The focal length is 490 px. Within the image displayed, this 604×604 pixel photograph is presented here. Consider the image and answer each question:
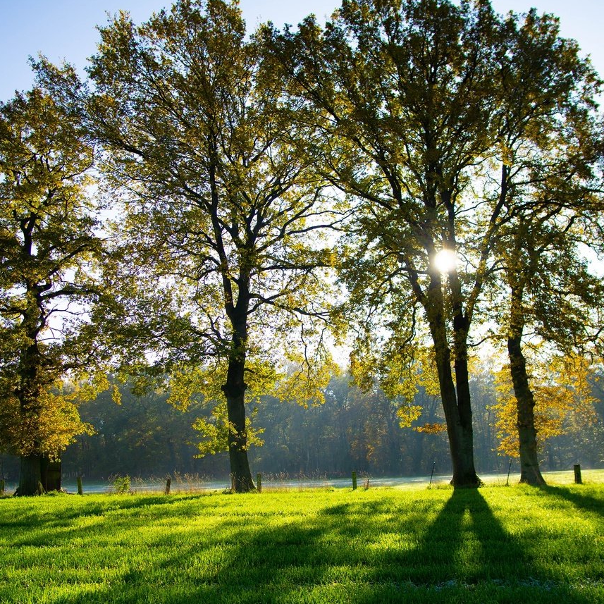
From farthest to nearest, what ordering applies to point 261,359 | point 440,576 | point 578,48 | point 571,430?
point 571,430 > point 261,359 > point 578,48 > point 440,576

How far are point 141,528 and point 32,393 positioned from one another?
15.7 metres

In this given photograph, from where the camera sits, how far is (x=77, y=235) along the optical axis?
22.2 metres

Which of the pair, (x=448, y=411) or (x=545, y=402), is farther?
(x=545, y=402)

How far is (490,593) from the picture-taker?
4.02m

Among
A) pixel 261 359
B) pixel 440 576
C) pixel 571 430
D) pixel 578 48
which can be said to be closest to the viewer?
pixel 440 576

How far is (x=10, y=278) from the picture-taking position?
20.8 meters

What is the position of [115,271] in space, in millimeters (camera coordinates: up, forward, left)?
(1291, 21656, 8089)

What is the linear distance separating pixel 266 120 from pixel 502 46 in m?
8.61

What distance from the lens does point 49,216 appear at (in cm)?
2369

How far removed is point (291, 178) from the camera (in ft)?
76.4

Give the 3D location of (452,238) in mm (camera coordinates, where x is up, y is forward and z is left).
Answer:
(2178, 17085, -5201)

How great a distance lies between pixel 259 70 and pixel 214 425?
14240mm

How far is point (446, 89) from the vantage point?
55.9ft

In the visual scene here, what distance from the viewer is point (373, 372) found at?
1883 centimetres

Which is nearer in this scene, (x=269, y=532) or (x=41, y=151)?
(x=269, y=532)

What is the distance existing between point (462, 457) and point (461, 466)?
0.35 metres

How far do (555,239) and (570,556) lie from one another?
41.5 feet

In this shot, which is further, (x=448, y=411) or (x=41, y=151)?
(x=41, y=151)

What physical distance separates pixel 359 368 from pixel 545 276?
7.80m

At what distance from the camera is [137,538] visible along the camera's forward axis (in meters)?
7.07

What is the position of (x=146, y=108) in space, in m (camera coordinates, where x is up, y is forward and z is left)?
(7.83, 20.60, 6.29)

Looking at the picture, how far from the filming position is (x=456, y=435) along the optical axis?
17.5m
